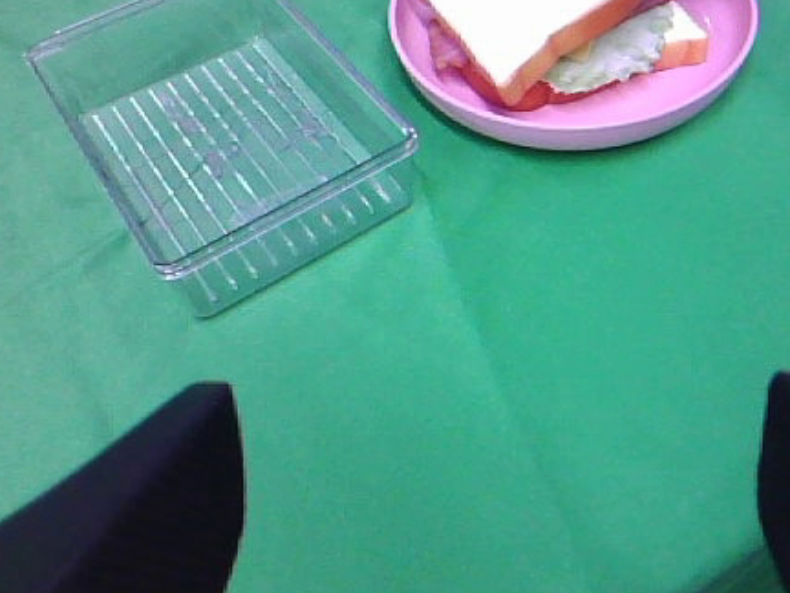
Find the left/right offset of the plate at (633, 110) relative to the tips of the gripper.
(a) right by 8.1 centimeters
(b) left by 8.1 centimeters
-> (a)
how far ahead along the gripper direction is the plate
(a) 38.2 centimeters
(b) 21.3 centimeters
-> (a)
